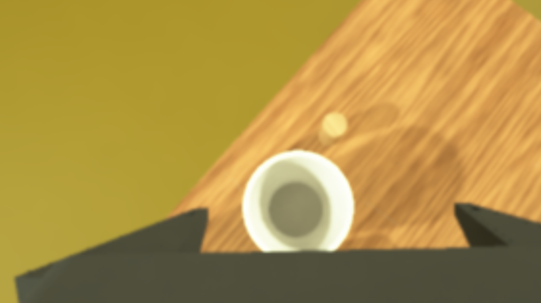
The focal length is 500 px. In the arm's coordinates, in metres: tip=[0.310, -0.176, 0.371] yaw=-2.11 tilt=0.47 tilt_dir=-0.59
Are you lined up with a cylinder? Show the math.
Cylinder: pixel (333, 128)
Spot straight below the gripper: (302, 218)
Gap right in the image ≈ 0.027 m
Gap up in the image ≈ 0.077 m
Image right, in the arm's axes = (cos(yaw), sin(yaw)) = (cos(-2.11), sin(-2.11)) = (-0.513, -0.858)
Image up, in the arm's axes = (-sin(yaw), cos(yaw)) = (0.858, -0.513)
Move = gap right * image right + gap up * image up = 0.027 * (-0.513, -0.858) + 0.077 * (0.858, -0.513) = (0.052, -0.063) m
Goal = tip + move = (0.310, -0.176) + (0.052, -0.063) = (0.362, -0.239) m
Length of the move = sqrt(0.052^2 + (-0.063)^2) = 0.082 m
Lined up (within 0.02 m)? 0.082 >= 0.02, so no
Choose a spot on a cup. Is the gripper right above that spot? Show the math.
Cup: pixel (298, 203)
Spot straight below the gripper: (302, 218)
Gap right in the image ≈ -0.004 m
Gap up in the image ≈ 0.014 m
Image right, in the arm's axes = (cos(yaw), sin(yaw)) = (cos(-2.11), sin(-2.11)) = (-0.513, -0.858)
Image up, in the arm's axes = (-sin(yaw), cos(yaw)) = (0.858, -0.513)
Move = gap right * image right + gap up * image up = -0.004 * (-0.513, -0.858) + 0.014 * (0.858, -0.513) = (0.014, -0.004) m
Goal = tip + move = (0.310, -0.176) + (0.014, -0.004) = (0.324, -0.180) m
Length of the move = sqrt(0.014^2 + (-0.004)^2) = 0.015 m
Lined up (within 0.02 m)? 0.015 < 0.02, so yes
